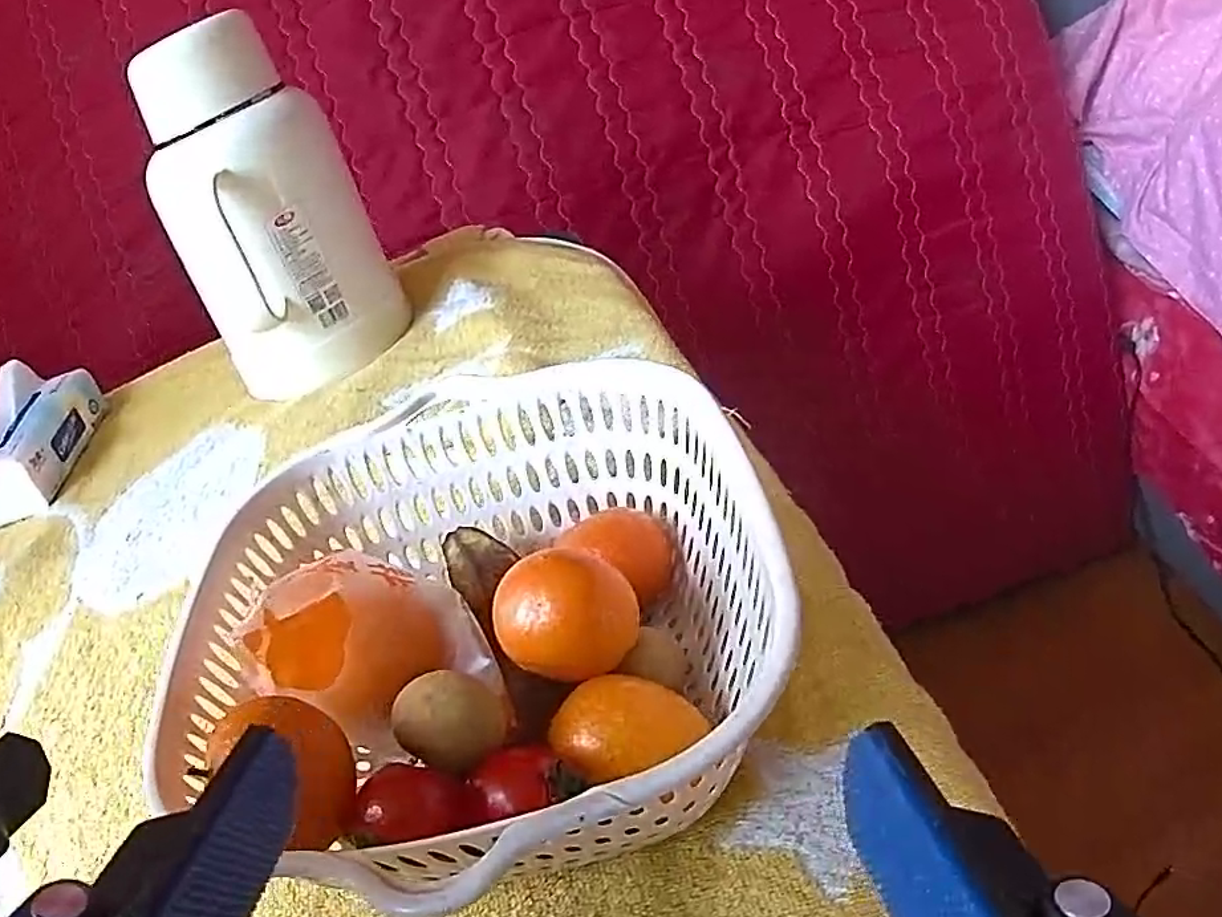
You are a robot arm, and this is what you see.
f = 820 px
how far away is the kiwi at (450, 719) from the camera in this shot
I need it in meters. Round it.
~0.19 meters

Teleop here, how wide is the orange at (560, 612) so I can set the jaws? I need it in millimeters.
~38 millimeters

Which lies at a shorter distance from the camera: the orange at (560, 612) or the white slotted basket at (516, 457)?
The orange

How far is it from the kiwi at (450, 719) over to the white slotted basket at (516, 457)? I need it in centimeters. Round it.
~12 centimeters

